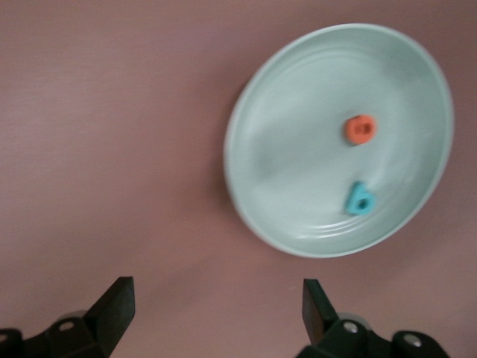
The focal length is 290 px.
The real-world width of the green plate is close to 0.197 m.
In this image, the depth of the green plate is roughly 0.252 m.
